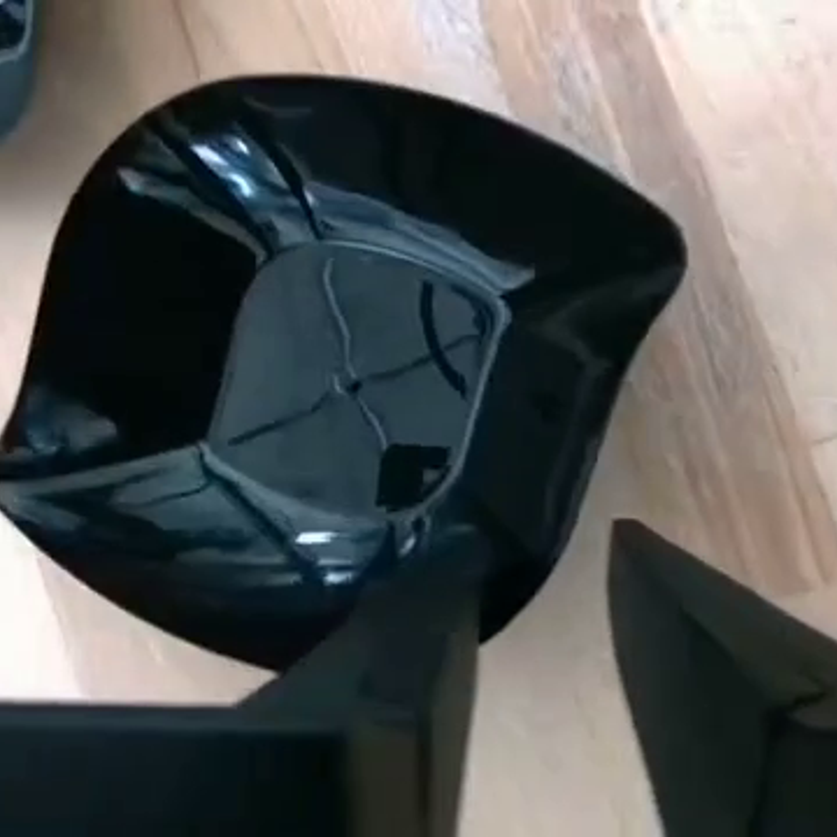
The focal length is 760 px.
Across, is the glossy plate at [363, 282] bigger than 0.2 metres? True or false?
false
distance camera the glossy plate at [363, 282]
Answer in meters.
0.10
